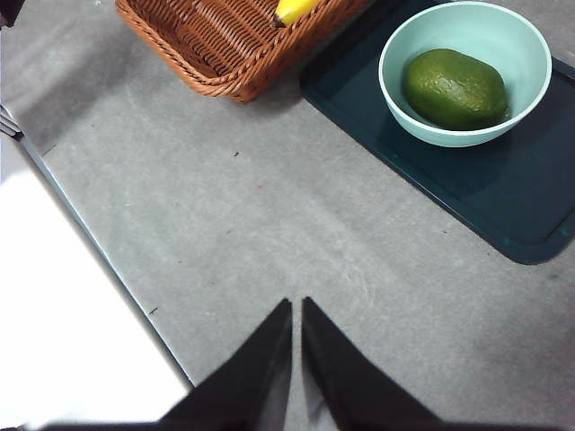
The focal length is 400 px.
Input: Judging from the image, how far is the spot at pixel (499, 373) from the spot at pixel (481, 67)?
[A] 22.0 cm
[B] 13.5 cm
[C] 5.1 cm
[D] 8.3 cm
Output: A
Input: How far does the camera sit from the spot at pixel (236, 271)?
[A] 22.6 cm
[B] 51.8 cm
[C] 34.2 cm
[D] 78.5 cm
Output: C
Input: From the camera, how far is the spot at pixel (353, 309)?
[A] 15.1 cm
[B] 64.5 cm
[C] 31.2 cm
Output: C
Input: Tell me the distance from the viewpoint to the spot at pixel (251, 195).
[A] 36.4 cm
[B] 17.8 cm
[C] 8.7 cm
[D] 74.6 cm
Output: A
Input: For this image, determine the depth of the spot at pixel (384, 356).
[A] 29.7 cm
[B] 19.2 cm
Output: A
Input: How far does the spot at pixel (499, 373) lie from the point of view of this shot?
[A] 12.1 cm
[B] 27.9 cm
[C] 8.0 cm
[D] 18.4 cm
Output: B
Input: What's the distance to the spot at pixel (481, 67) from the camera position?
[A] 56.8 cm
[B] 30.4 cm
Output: B
